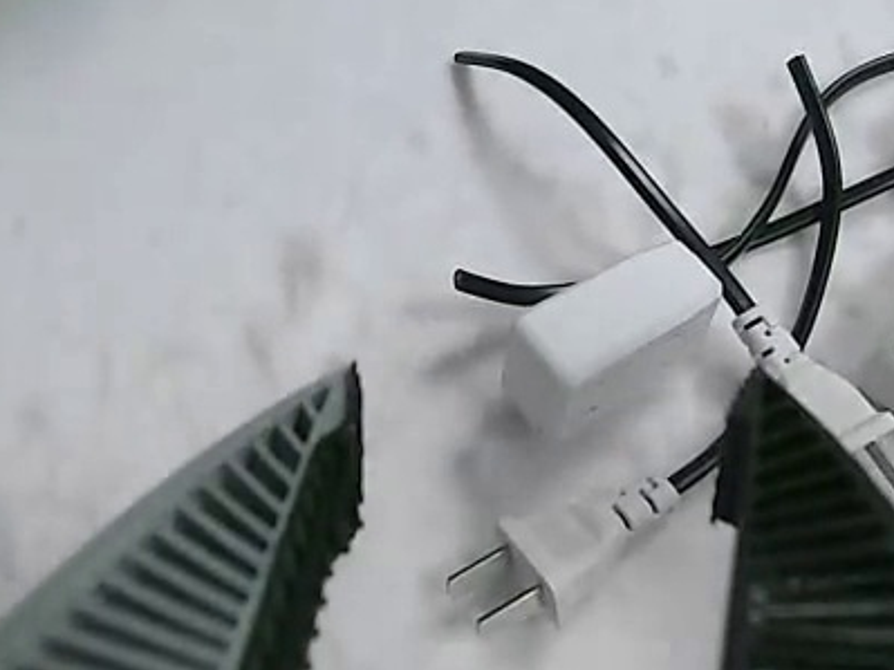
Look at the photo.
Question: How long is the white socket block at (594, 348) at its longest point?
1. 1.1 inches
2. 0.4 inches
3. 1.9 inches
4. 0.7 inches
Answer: 3

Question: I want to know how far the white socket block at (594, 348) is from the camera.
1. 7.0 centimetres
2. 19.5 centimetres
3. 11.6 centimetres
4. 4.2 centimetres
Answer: 2

